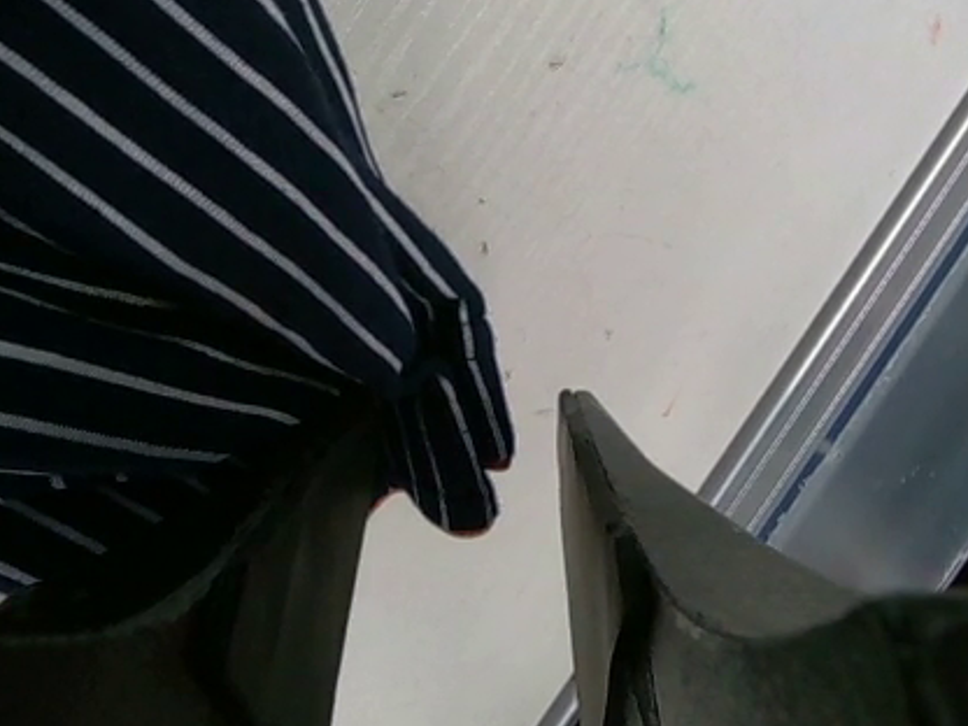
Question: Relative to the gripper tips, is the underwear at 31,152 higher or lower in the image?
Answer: In the image, the underwear at 31,152 appears higher than the gripper tips.

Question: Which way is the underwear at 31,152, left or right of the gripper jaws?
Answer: Relative to the end effector, the underwear at 31,152 falls on the left.

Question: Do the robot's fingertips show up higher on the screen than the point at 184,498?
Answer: Yes.

